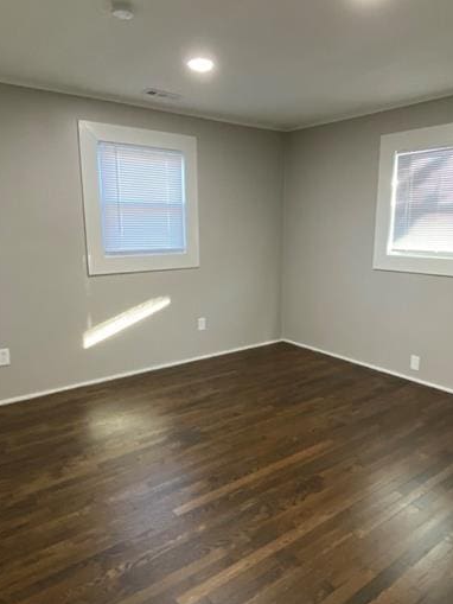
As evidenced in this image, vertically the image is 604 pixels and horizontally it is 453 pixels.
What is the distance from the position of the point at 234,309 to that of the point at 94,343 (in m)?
1.51

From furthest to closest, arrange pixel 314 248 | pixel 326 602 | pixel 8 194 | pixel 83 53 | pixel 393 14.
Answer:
pixel 314 248
pixel 8 194
pixel 83 53
pixel 393 14
pixel 326 602

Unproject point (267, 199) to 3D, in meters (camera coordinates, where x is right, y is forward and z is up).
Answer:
(0.46, 4.64, 1.11)

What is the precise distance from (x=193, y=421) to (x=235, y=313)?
178 centimetres

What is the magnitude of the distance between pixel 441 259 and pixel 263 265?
1926 mm

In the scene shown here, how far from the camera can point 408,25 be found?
81.4 inches

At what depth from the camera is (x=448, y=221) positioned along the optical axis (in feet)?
10.9

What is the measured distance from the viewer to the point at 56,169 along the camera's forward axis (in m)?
3.40

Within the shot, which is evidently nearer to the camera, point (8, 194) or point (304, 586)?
point (304, 586)

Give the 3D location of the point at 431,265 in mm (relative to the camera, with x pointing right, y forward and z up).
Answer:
(1709, 3447, 305)

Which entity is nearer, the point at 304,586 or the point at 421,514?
the point at 304,586

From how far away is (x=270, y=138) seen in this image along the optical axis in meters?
4.56

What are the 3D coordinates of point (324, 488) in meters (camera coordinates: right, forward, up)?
(0.53, 2.25, -0.99)

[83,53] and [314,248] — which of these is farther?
[314,248]

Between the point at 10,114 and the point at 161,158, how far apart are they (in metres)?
1.20

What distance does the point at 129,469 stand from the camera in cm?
250

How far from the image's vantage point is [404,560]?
1.75 m

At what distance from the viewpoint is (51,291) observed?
11.5 ft

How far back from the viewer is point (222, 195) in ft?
14.1

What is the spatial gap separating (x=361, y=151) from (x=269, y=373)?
224cm

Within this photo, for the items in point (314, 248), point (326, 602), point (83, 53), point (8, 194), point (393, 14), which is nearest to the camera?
point (326, 602)

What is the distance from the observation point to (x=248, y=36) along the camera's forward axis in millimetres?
2259

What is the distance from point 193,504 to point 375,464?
3.52 ft
